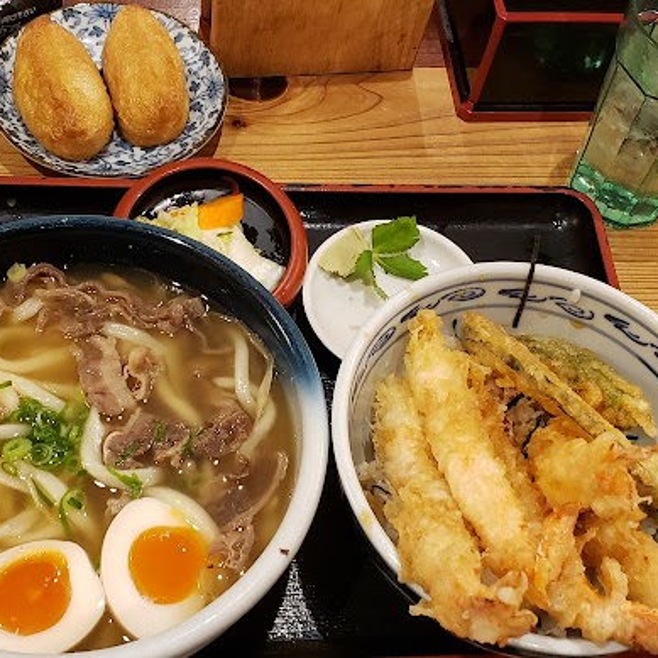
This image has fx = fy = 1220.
> Could you check which is nearer to the camera, the small white dish at (361, 298) or the boiled egg half at (29, 599)? Return JSON.
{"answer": "boiled egg half"}
